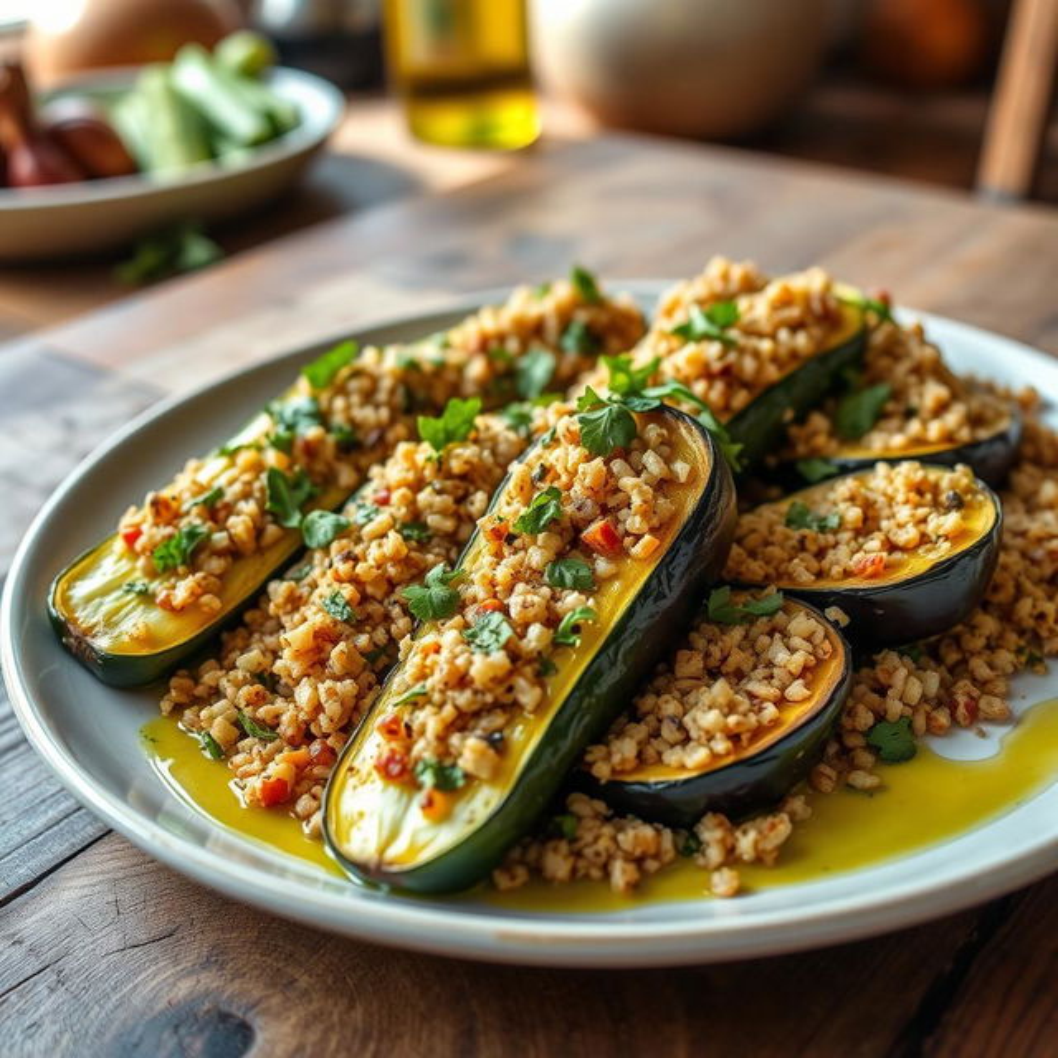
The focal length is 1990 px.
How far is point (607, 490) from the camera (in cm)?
45.4
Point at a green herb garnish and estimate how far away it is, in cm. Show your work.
Location: (739, 610)
Opposite edges: (706, 609), (781, 605)
Apparent size = √((781 - 706)² + (609 - 605)²) = 75 px
True size ≈ 1.7 cm
Depth = focal length × true size / apparent size = 1990 × 1.7 / 75 = 45.1 cm
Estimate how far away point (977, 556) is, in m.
0.47
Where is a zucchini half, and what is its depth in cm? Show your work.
Location: (557, 723)
Opposite edges: (372, 878), (733, 488)
Apparent size = √((733 - 372)² + (878 - 488)²) = 531 px
True size ≈ 11.3 cm
Depth = focal length × true size / apparent size = 1990 × 11.3 / 531 = 42.3 cm
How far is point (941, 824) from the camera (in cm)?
42.2
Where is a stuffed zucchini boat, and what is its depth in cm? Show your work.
Location: (531, 643)
Opposite edges: (366, 878), (690, 419)
Apparent size = √((690 - 366)² + (878 - 419)²) = 562 px
True size ≈ 12.2 cm
Depth = focal length × true size / apparent size = 1990 × 12.2 / 562 = 43.2 cm
